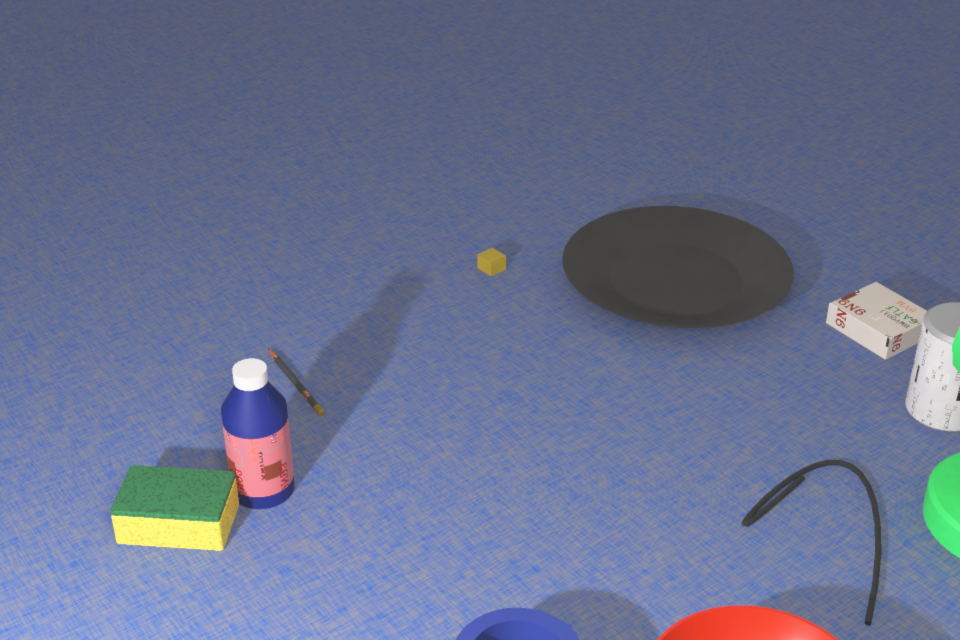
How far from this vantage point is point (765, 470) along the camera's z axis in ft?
4.355

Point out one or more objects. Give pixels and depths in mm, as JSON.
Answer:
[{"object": "sponge", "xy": [175, 507], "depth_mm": 1223}, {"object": "pen", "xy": [297, 383], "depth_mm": 1428}]

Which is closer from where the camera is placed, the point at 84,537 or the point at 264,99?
the point at 84,537

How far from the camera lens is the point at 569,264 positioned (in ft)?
5.212

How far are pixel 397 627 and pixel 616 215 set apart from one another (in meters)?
0.684

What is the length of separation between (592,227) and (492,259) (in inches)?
5.38

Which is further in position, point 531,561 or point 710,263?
point 710,263

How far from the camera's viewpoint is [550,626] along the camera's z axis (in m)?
1.098

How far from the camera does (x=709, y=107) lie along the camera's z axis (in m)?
1.976

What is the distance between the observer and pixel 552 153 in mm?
1860

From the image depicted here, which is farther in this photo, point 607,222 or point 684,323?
point 607,222

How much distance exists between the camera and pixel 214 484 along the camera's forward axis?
4.096ft

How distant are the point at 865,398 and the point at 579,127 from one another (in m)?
0.662

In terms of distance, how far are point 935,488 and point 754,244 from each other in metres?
0.460

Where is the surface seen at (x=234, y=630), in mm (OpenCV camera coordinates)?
(-204, 258, 1159)

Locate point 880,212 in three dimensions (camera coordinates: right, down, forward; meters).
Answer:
(0.498, -0.134, 1.732)

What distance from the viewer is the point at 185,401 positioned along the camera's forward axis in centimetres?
141.4

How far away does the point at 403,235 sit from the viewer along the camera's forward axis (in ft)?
5.527
